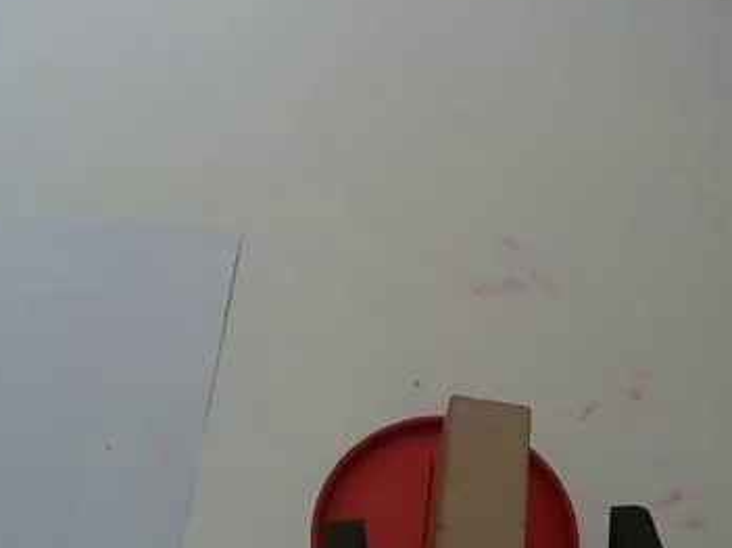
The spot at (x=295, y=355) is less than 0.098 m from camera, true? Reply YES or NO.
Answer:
NO.
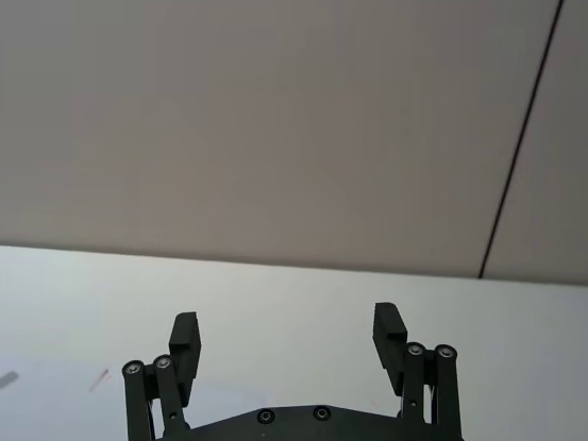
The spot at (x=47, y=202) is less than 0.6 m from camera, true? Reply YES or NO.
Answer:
YES.
